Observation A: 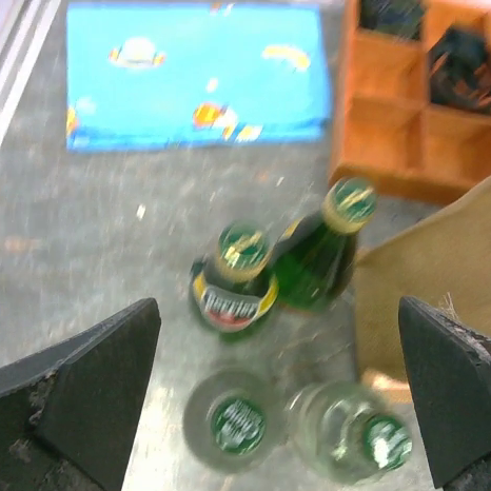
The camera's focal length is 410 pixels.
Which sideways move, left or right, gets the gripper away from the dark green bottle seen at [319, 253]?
Left

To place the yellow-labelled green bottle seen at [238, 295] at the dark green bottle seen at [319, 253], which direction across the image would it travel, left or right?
Right

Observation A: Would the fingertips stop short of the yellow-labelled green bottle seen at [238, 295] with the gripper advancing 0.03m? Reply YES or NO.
YES

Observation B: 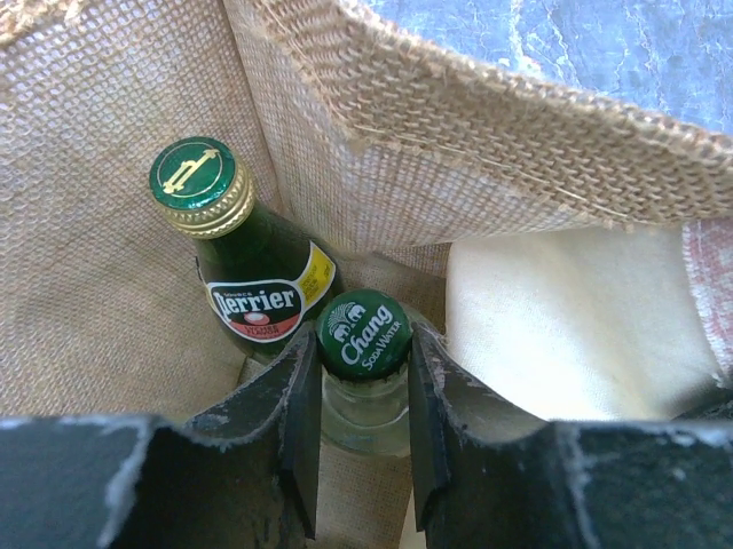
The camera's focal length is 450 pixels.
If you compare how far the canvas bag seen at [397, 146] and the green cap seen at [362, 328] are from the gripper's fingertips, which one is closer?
The green cap

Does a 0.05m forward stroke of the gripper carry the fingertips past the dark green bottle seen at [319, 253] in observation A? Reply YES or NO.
NO

